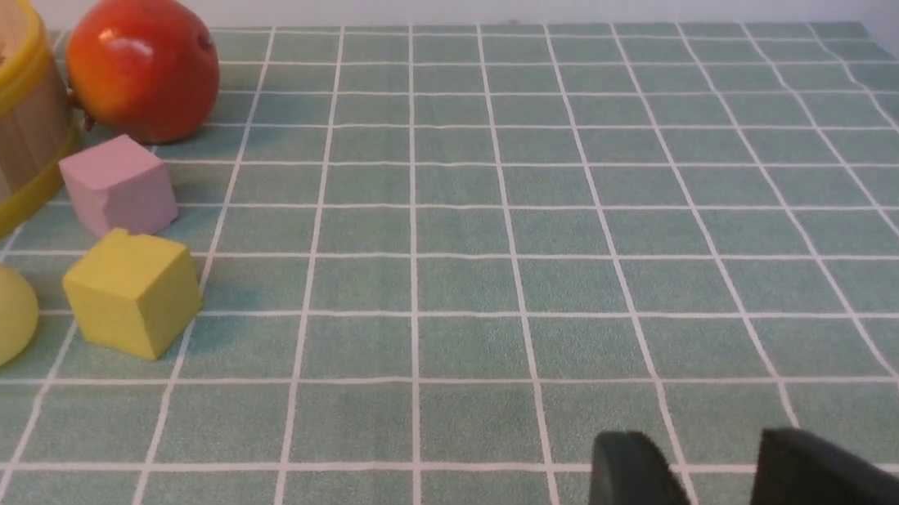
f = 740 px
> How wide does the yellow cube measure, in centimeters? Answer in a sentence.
The real width of the yellow cube is roughly 5.4cm.
